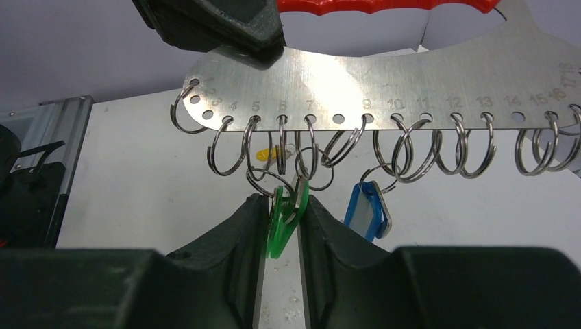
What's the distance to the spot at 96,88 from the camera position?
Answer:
57.6 cm
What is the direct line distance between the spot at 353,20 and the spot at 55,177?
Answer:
61.5 cm
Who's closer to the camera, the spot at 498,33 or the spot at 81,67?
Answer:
The spot at 498,33
